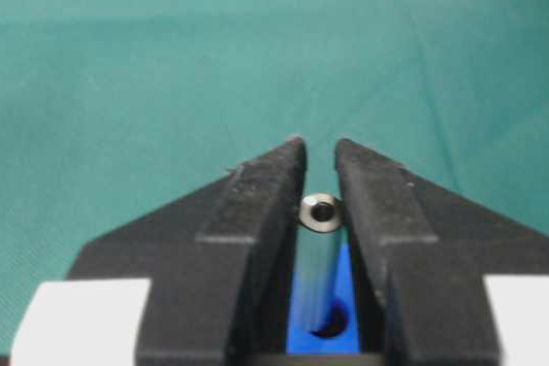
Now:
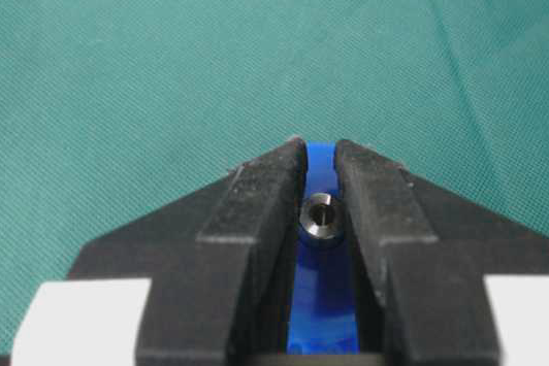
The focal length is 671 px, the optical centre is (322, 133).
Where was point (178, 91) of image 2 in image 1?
[203, 183]
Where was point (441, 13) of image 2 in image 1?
[437, 110]
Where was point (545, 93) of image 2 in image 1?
[530, 184]
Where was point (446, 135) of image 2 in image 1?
hidden
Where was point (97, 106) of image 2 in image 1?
[133, 198]
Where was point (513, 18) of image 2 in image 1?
[502, 114]
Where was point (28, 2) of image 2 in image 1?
[73, 103]
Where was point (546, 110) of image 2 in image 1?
[531, 201]
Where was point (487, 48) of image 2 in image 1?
[478, 143]
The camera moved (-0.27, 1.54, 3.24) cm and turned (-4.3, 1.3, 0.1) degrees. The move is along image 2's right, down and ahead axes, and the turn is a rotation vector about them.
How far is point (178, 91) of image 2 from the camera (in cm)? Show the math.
In image 1: (203, 183)
Lens distortion: small
With the camera's turn undone = (203, 183) rotated by (4.3, -1.3, -0.1) degrees = (188, 133)
Disparity in y = 133 - 91 = 42 px
Pixels from centre = 133 - 133 = 0 px
Depth = (focal length * move down - pixels from centre * move ahead) / disparity = (671 * 1.54 - 0 * 3.24) / 42 = (1033.34 - 0) / 42 = 1033.34 / 42 = 24.6 cm
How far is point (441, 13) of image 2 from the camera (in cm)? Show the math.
In image 1: (437, 110)
Lens distortion: small
With the camera's turn undone = (437, 110) rotated by (4.3, -1.3, -0.1) degrees = (422, 59)
Disparity in y = 59 - 13 = 46 px
Pixels from centre = 59 - 133 = -74 px
Depth = (focal length * move down - pixels from centre * move ahead) / disparity = (671 * 1.54 - (-74) * 3.24) / 46 = (1033.34 - (-239.76)) / 46 = 1273.1 / 46 = 27.7 cm
